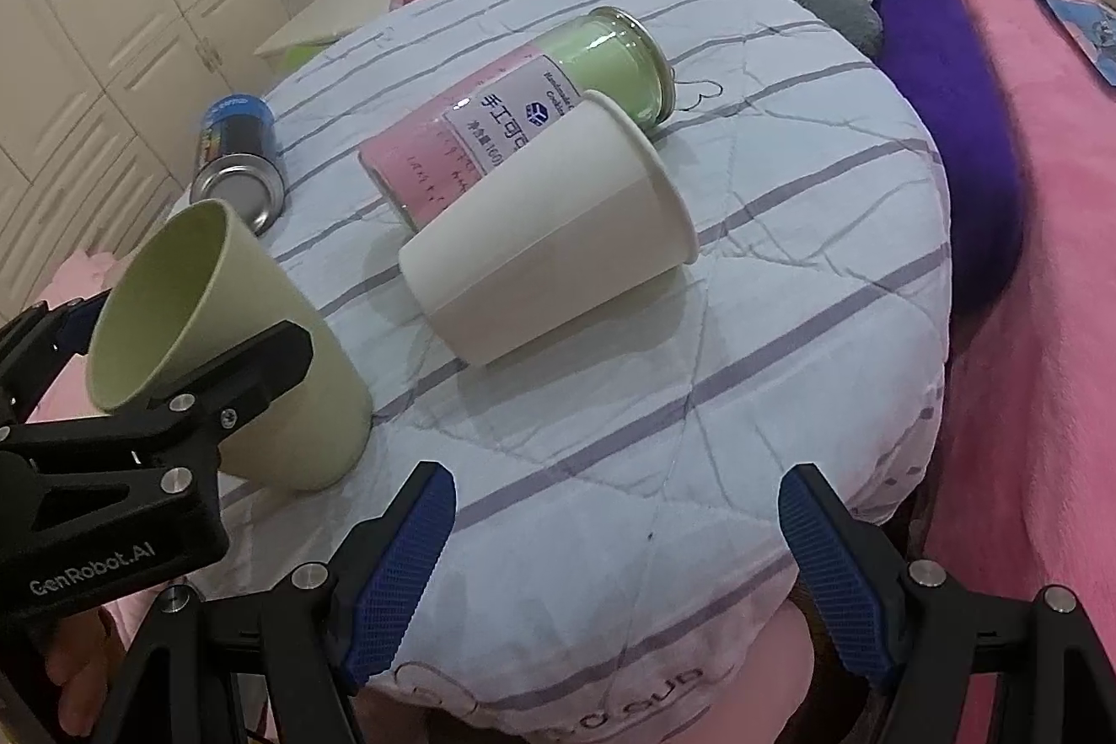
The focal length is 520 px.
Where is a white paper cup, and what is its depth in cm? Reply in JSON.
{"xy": [583, 217], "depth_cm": 15.0}
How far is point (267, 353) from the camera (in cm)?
11.4
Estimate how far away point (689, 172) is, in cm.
22.6
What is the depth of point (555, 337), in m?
0.193
